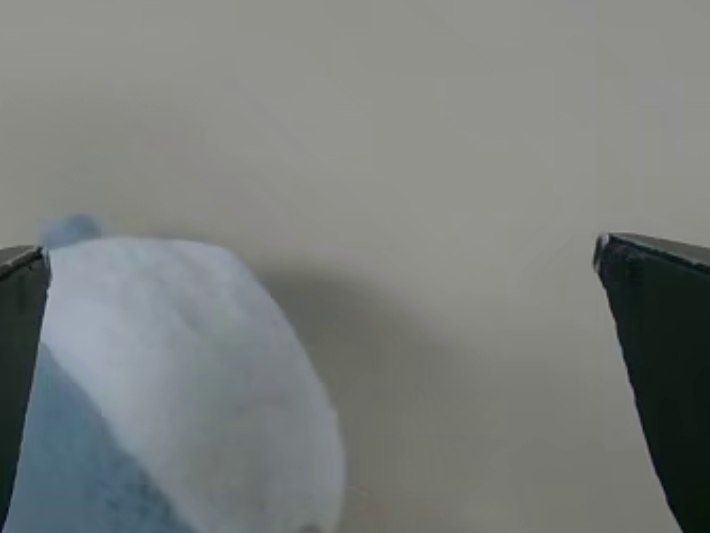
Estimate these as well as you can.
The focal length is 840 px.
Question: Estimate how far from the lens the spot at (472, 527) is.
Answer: 17.6 centimeters

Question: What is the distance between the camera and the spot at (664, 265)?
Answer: 9.5 centimeters

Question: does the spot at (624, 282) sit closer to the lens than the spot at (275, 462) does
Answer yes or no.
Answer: yes

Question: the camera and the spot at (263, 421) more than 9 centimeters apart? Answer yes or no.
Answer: yes

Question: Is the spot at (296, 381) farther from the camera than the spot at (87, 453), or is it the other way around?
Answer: the spot at (296, 381)

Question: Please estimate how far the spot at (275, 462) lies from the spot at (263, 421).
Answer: 0.7 centimeters

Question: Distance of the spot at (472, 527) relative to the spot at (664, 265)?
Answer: 9.7 centimeters

